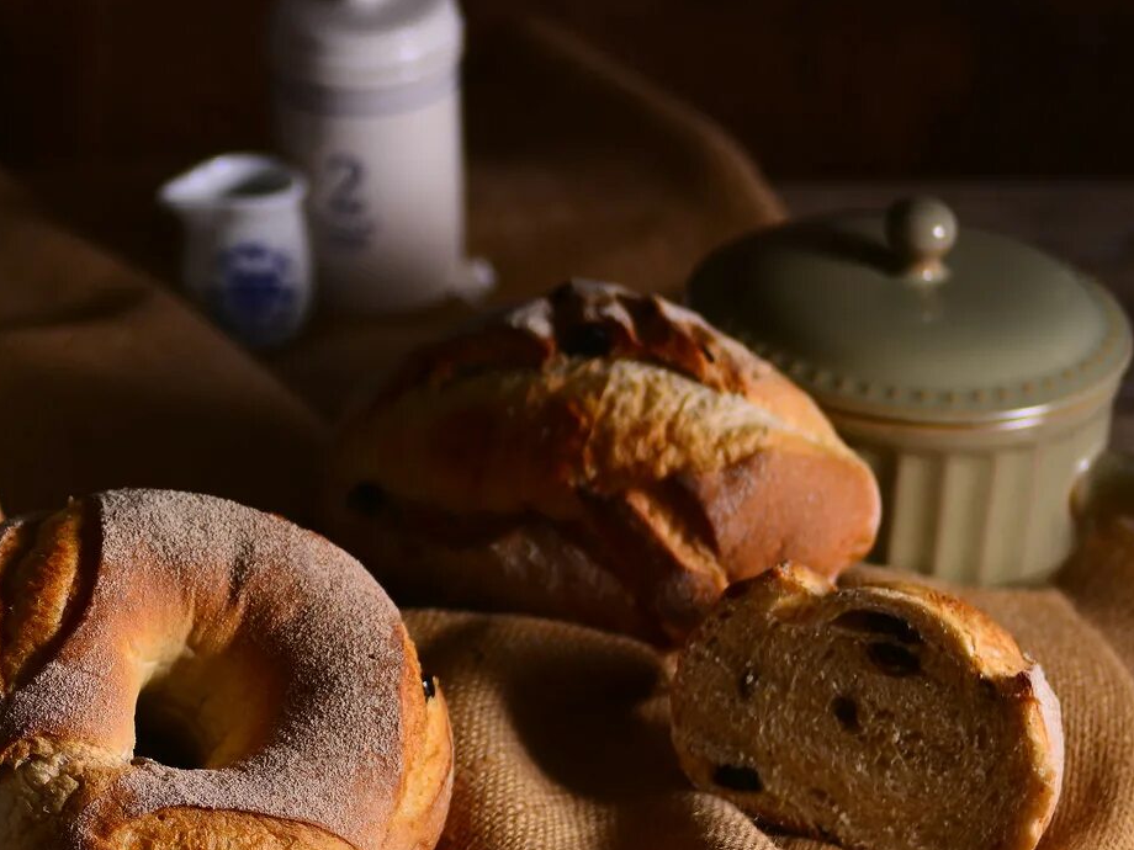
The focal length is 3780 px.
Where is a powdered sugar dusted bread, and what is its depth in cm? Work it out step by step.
Location: (594, 468)
Edge pixels: (332, 463), (877, 484)
Apparent size = √((877 - 332)² + (484 - 463)²) = 545 px
Real size ≈ 13.9 cm
Depth = focal length · real size / apparent size = 3780 · 13.9 / 545 = 96.4 cm
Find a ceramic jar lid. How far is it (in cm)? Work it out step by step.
Location: (915, 314)
Edge pixels: (693, 280), (1132, 355)
Apparent size = √((1132 - 693)² + (355 - 280)²) = 445 px
Real size ≈ 11.8 cm
Depth = focal length · real size / apparent size = 3780 · 11.8 / 445 = 100.2 cm
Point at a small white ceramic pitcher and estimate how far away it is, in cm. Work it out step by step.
Location: (245, 244)
Edge pixels: (223, 158), (271, 348)
Apparent size = √((271 - 223)² + (348 - 158)²) = 196 px
Real size ≈ 6.1 cm
Depth = focal length · real size / apparent size = 3780 · 6.1 / 196 = 117.6 cm
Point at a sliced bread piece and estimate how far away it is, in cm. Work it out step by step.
Location: (872, 726)
Edge pixels: (685, 651), (1059, 797)
Apparent size = √((1059 - 685)² + (797 - 651)²) = 401 px
Real size ≈ 9.5 cm
Depth = focal length · real size / apparent size = 3780 · 9.5 / 401 = 89.6 cm
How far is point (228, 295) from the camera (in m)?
1.18
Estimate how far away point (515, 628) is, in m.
0.96
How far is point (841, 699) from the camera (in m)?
0.90
